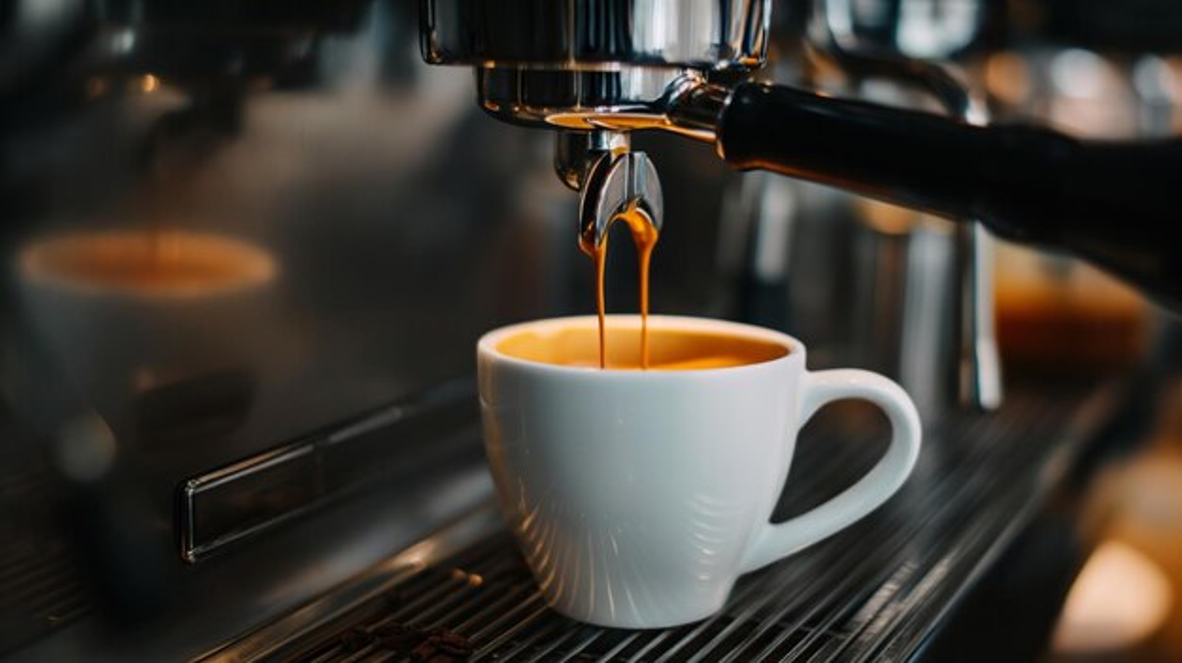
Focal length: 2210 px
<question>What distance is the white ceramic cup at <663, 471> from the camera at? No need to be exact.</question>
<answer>47 centimeters</answer>
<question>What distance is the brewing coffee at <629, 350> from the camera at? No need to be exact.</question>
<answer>53 centimeters</answer>
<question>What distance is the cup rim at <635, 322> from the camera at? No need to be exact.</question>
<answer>53 centimeters</answer>
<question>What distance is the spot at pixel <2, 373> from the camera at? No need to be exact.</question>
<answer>44 centimeters</answer>
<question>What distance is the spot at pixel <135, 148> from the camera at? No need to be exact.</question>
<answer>47 centimeters</answer>
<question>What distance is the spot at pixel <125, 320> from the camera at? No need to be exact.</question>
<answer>47 centimeters</answer>
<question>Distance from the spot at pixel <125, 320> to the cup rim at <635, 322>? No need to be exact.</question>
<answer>13 centimeters</answer>
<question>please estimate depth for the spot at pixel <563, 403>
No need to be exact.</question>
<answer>47 centimeters</answer>
